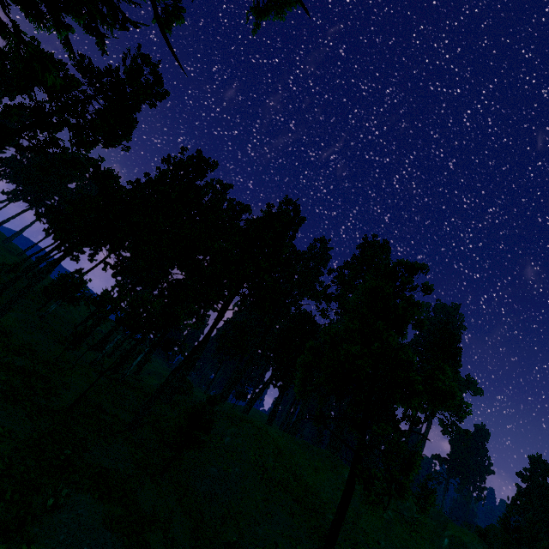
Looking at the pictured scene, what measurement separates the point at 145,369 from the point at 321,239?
53025 millimetres

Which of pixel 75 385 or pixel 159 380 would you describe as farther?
pixel 159 380

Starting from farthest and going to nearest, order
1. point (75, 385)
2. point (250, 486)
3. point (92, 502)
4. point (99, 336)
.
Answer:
point (99, 336) → point (250, 486) → point (75, 385) → point (92, 502)

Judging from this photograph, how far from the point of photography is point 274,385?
5466 cm

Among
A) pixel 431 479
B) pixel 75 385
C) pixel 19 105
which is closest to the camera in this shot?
pixel 75 385

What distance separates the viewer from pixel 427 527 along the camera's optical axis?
107ft

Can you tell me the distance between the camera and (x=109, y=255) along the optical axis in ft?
193

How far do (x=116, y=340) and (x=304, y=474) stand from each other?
2860 centimetres

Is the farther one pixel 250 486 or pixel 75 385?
pixel 250 486

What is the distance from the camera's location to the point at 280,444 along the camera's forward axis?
33156 mm

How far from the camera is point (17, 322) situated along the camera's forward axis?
99.5 feet

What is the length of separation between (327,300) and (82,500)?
43.6 m

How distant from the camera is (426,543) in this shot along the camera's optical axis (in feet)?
100

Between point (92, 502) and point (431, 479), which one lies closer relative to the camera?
point (92, 502)

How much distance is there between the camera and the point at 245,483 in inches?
980

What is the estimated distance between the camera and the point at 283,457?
31.7m

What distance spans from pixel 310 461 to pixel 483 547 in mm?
20598

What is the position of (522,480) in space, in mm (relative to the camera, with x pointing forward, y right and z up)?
(65312, 59087, -49086)

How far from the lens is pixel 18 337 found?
1081 inches

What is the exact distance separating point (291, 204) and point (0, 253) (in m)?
64.3

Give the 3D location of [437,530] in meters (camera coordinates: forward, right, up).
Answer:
(32.50, 19.25, -30.32)

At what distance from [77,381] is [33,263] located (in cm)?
2610

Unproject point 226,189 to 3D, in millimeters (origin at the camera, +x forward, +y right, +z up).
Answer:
(51969, -9013, 16159)
